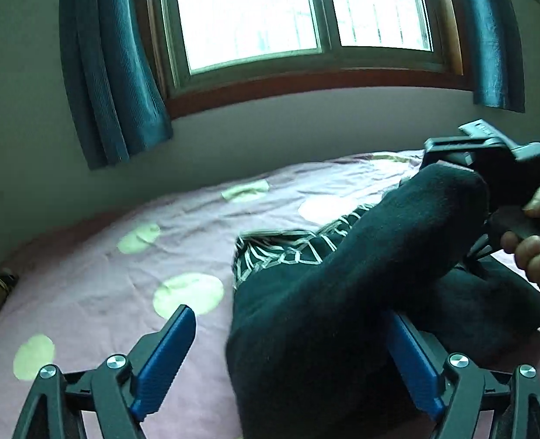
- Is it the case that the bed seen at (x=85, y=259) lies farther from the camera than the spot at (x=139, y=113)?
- Nope.
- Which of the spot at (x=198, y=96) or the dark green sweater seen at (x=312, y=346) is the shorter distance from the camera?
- The dark green sweater seen at (x=312, y=346).
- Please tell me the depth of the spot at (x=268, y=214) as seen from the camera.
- Approximately 20.4 inches.
